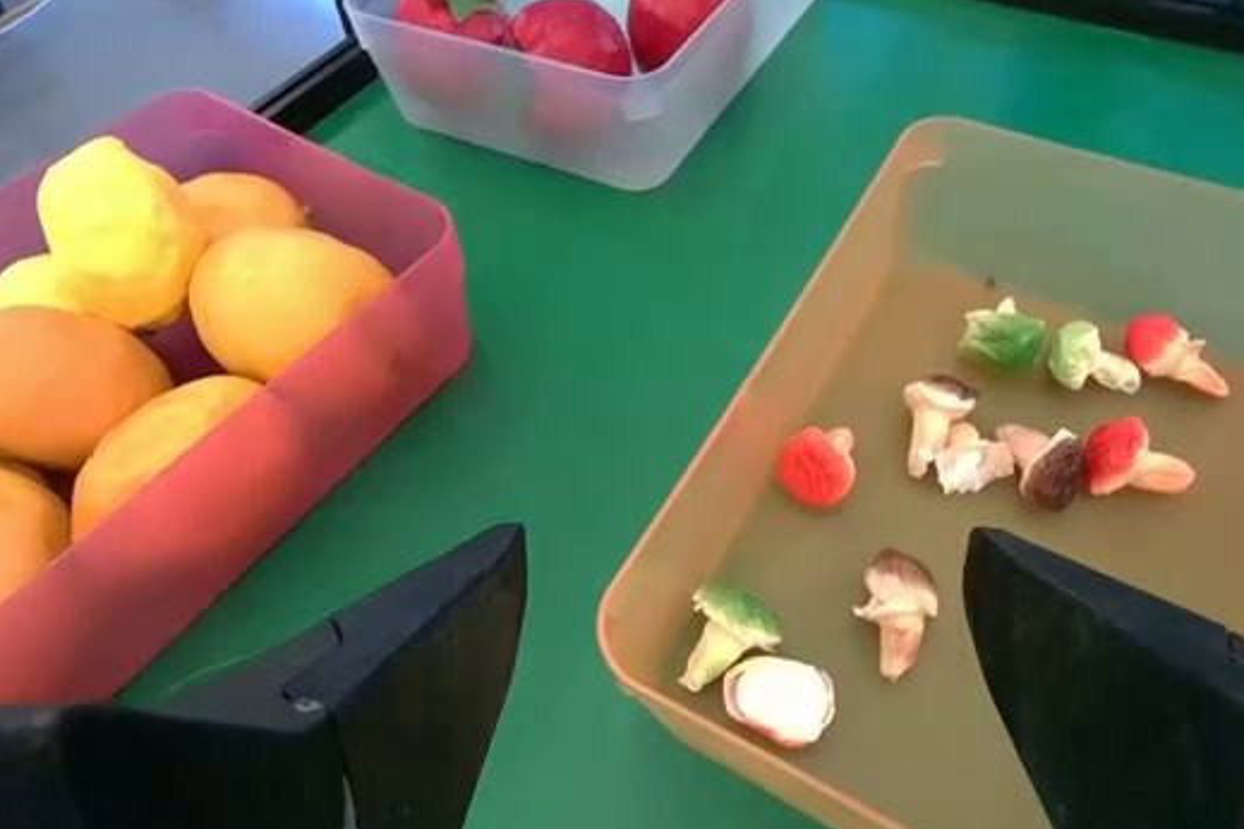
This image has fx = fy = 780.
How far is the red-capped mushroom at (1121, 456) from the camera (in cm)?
28.1
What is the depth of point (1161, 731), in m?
0.07
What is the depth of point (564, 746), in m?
0.25
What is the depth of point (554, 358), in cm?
33.9
